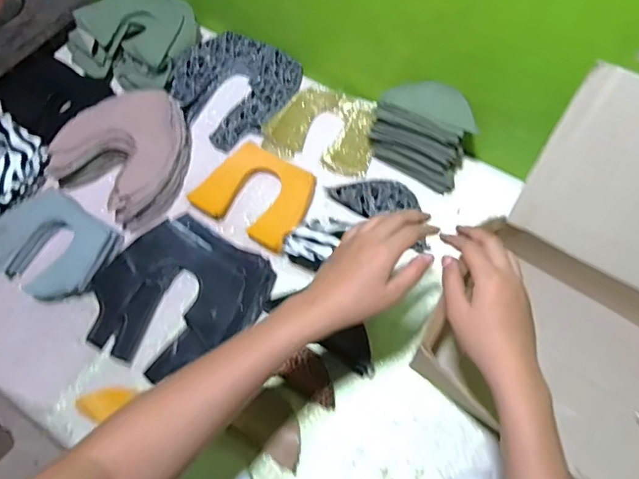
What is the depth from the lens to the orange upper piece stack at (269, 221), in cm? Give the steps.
Edge pixels: (214, 170), (303, 220)
Physical size parallel to the image plane ≈ 14.4 cm
Apparent size = √((303 − 214)² + (220 − 170)²) = 102 px
Focal length ≈ 480 px
Distance from the camera = focal length × physical size ÷ apparent size = 480 × 14.4 ÷ 102 = 67.8 cm
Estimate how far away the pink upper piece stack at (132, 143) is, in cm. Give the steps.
Edge pixels: (179, 105), (108, 210)
Physical size parallel to the image plane ≈ 18.5 cm
Apparent size = √((179 − 108)² + (210 − 105)²) = 127 px
Distance from the camera = focal length × physical size ÷ apparent size = 480 × 18.5 ÷ 127 = 69.9 cm
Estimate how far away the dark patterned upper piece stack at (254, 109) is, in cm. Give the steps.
Edge pixels: (266, 43), (188, 124)
Physical size parallel to the image plane ≈ 17.9 cm
Apparent size = √((266 − 188)² + (124 − 43)²) = 112 px
Distance from the camera = focal length × physical size ÷ apparent size = 480 × 17.9 ÷ 112 = 76.7 cm
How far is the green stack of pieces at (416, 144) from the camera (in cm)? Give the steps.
Edge pixels: (376, 106), (471, 153)
Physical size parallel to the image plane ≈ 14.8 cm
Apparent size = √((471 − 376)² + (153 − 106)²) = 106 px
Distance from the camera = focal length × physical size ÷ apparent size = 480 × 14.8 ÷ 106 = 67.0 cm
